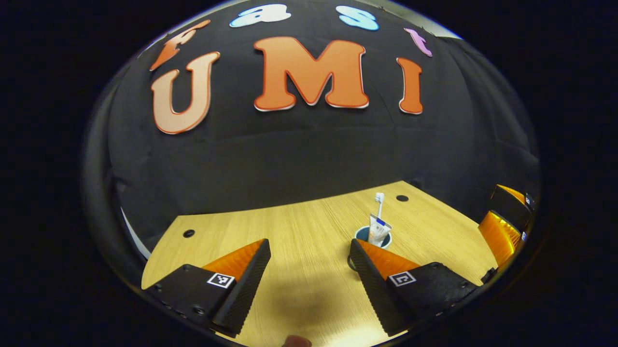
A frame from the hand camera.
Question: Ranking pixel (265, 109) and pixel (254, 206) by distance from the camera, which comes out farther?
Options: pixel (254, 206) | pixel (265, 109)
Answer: pixel (254, 206)

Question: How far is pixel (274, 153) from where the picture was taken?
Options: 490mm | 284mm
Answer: 490mm

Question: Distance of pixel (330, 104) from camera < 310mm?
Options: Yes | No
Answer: No

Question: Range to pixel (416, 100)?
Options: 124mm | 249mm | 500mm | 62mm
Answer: 500mm

